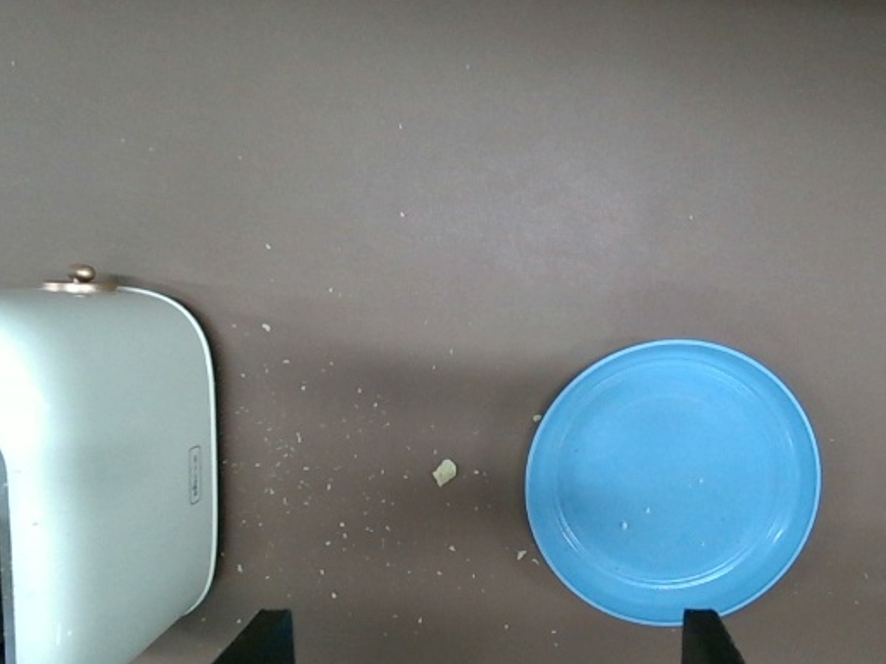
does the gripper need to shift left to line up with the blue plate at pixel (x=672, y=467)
nope
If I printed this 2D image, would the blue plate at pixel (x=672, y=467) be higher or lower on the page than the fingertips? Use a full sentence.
In the 2D image, the blue plate at pixel (x=672, y=467) appears higher than the fingertips.
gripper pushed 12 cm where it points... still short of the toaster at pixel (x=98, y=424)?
yep
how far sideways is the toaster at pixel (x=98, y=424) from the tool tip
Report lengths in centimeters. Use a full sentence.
The lateral shift required before the jaws line up with the toaster at pixel (x=98, y=424) is 20.6 cm left.
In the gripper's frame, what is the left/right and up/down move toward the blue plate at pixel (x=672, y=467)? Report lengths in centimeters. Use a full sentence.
The alignment correction needed for the blue plate at pixel (x=672, y=467) in the end effector's frame is 10.7 cm right and 2.9 cm down.
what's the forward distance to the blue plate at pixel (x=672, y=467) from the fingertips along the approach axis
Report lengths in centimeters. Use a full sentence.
Depth-wise, along the approach, the blue plate at pixel (x=672, y=467) lies in front of the fingers by 29.5 cm.
